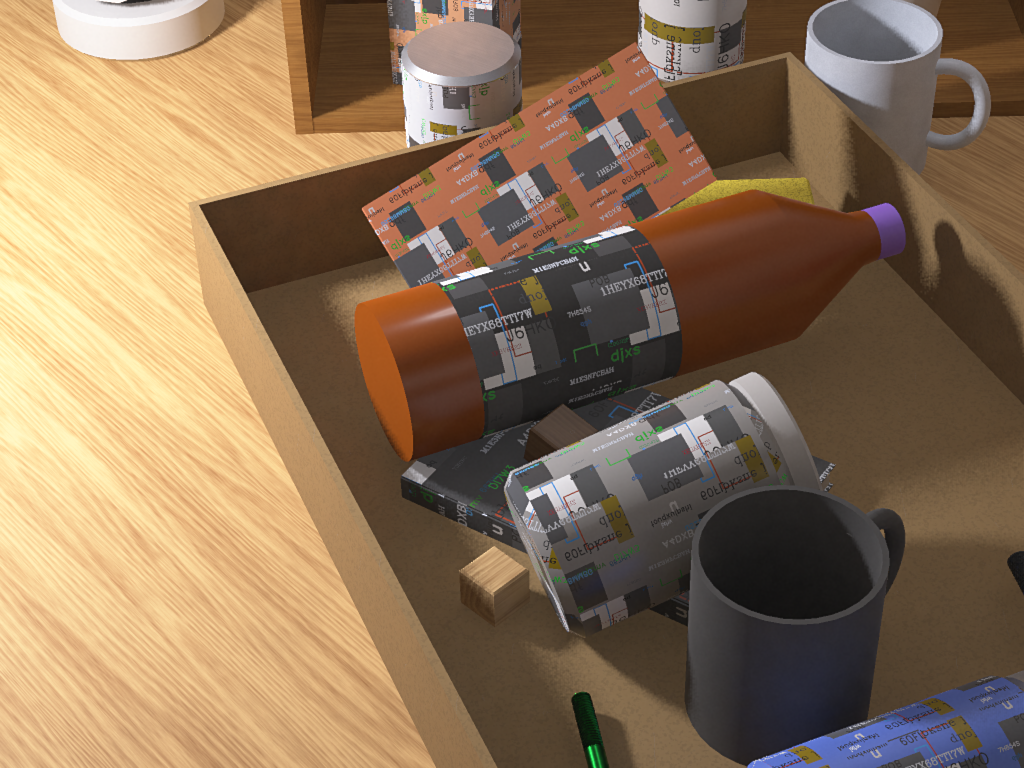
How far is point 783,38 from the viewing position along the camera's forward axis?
1.41 metres

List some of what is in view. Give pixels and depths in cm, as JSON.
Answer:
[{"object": "mug", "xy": [785, 574], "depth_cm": 95.7}, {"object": "block", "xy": [494, 586], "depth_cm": 98.2}]

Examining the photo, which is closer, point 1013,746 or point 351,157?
point 1013,746

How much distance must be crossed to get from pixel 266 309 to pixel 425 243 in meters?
0.13

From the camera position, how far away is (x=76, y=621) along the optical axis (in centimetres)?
100.9

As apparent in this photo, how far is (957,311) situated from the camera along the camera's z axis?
1.16 metres

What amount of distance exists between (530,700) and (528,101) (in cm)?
52.5

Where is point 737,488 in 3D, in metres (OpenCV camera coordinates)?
(0.107, 0.049, 0.937)

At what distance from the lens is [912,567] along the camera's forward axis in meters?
1.02

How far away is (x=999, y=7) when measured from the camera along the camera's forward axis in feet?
4.71

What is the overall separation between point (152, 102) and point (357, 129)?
153mm

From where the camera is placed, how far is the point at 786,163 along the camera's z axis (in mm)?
1305

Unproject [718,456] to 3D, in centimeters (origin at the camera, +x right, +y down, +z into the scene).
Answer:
(9.8, 3.4, 93.9)

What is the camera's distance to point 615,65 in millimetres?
1128

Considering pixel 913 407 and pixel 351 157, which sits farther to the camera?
pixel 351 157

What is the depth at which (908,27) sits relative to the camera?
1285 millimetres

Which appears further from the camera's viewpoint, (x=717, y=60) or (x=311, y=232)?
(x=717, y=60)

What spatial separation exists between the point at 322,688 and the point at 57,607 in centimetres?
15.2
